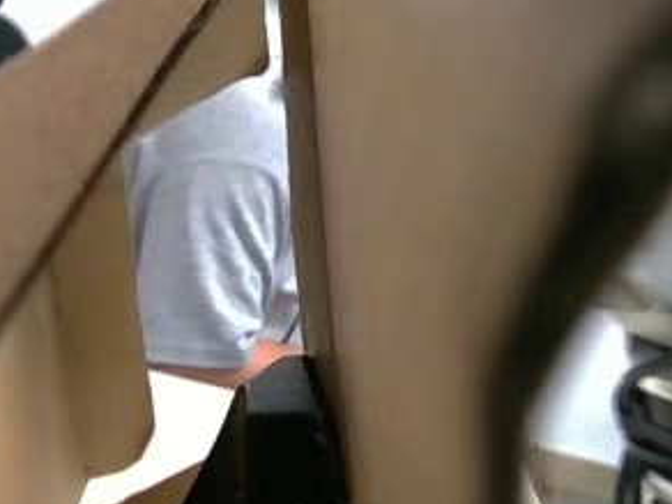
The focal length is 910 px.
Figure out whether the spot at (624, 489) or the spot at (463, 102) is nearer the camera. Reply in plain English. I'd say the spot at (463, 102).
0.04m — is the spot at (576, 90) closer than that to the camera? nope
Depth of the spot at (486, 93) from the viewer (meters)? Reply in plain English. Roughly 0.062m from the viewpoint.
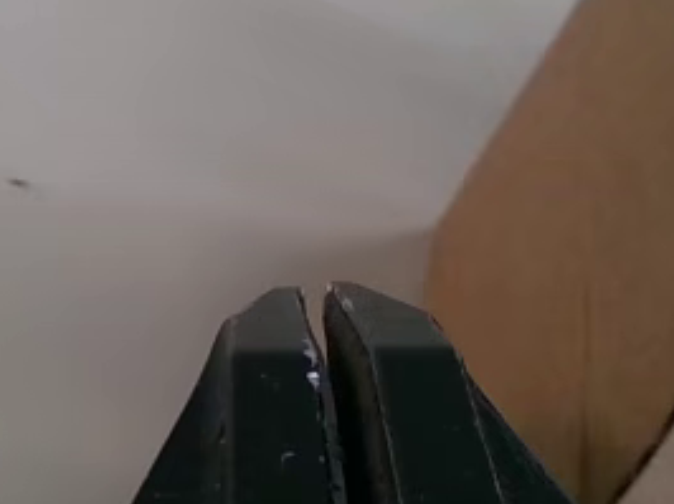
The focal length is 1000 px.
Figure out whether the spot at (287, 297) or the spot at (13, 221) is nearer the camera. Reply in plain English. I'd say the spot at (287, 297).
0.12m — is the spot at (241, 472) closer than that to the camera? yep
Depth of the spot at (573, 492) from the viewer (meters)? Reply in plain English. Roughly 0.090m from the viewpoint.
